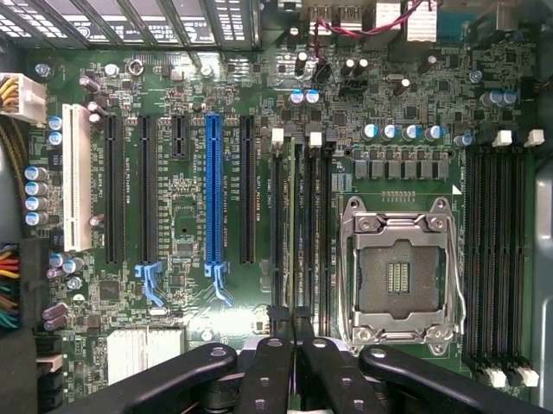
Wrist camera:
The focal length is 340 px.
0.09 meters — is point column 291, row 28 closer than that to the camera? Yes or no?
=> no
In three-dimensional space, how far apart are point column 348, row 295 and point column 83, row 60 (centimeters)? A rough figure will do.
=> 22 centimeters
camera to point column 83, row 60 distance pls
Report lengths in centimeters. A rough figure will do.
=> 21 centimeters
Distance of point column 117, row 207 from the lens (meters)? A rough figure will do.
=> 0.21 meters
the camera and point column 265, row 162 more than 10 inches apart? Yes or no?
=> no
